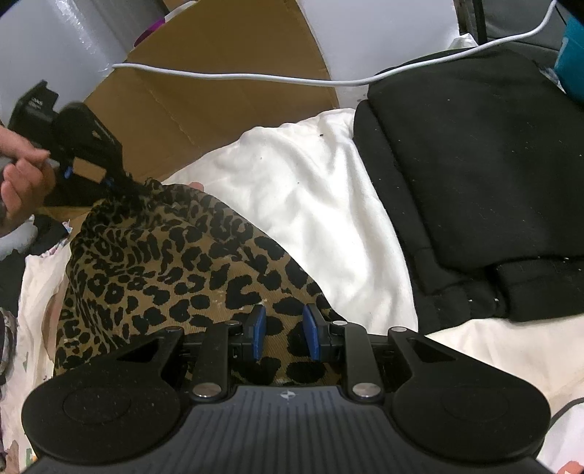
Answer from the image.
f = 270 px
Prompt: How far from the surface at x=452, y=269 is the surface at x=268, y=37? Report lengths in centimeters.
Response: Around 31.0 centimeters, point to point.

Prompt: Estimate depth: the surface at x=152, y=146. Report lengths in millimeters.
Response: 419 millimeters.

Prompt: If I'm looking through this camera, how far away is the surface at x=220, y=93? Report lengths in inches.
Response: Roughly 12.9 inches from the viewpoint.

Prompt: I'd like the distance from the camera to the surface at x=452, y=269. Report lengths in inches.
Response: I'd estimate 5.0 inches.

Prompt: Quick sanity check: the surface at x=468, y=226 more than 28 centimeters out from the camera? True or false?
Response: false

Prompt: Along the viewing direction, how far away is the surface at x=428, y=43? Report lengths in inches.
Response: The surface at x=428, y=43 sits about 9.4 inches away.

